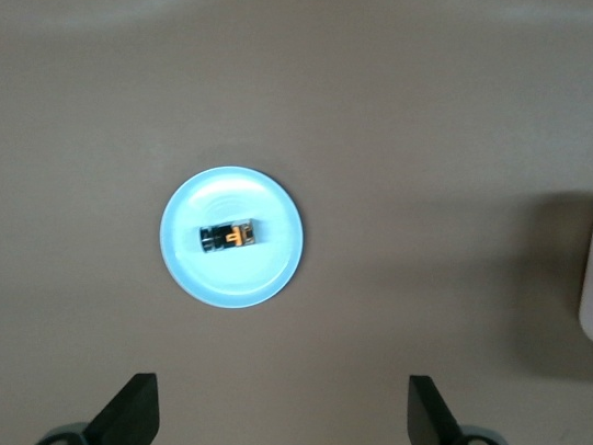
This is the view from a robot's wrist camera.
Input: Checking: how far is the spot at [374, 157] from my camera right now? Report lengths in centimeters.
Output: 54.7 cm
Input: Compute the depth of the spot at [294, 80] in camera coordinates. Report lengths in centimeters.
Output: 54.4 cm
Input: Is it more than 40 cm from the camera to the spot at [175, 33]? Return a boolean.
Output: True
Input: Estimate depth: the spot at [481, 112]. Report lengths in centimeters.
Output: 53.2 cm
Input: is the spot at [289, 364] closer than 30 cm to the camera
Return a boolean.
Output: False
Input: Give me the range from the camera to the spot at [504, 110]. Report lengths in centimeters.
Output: 53.0 cm
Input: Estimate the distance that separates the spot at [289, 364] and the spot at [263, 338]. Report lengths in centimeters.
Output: 5.2 cm
